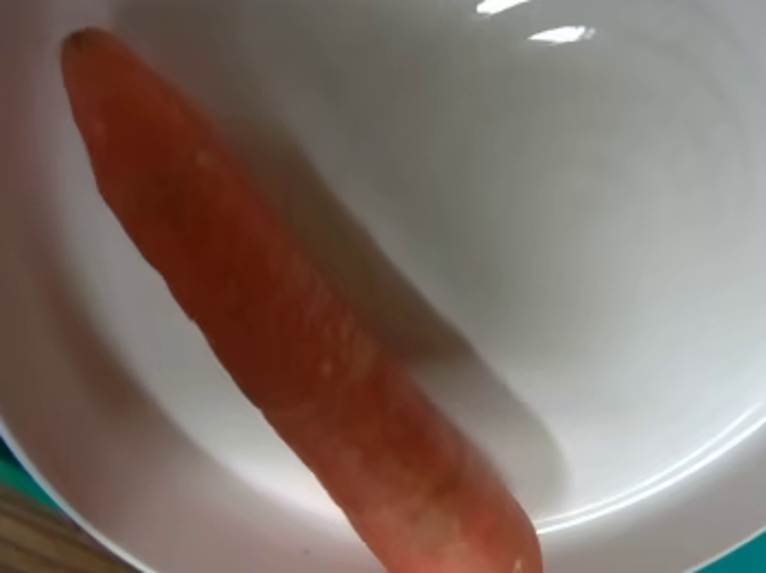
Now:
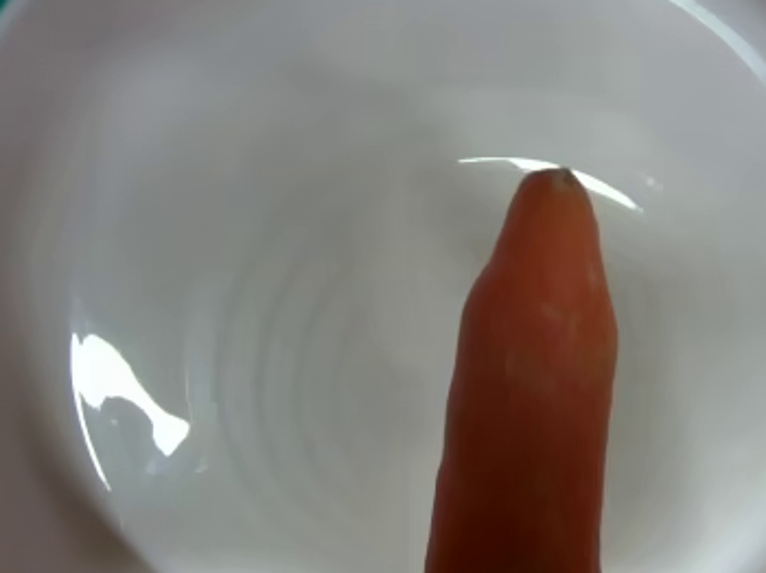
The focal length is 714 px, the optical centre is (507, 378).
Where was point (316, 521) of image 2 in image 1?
hidden
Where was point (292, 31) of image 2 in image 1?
out of view
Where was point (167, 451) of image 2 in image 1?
hidden
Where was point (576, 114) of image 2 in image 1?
out of view
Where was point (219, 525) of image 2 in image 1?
hidden
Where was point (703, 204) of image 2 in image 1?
out of view
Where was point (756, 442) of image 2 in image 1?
out of view
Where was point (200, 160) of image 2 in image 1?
out of view
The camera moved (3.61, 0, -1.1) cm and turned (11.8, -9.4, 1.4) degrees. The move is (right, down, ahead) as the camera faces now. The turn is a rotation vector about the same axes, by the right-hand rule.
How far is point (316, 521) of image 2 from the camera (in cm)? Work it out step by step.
Same point in image 1: hidden, so can't triangulate
Depth by eye ~ 14.9 cm
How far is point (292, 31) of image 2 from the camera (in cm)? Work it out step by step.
Same point in image 1: out of view, so can't triangulate
Depth by eye ~ 10.9 cm
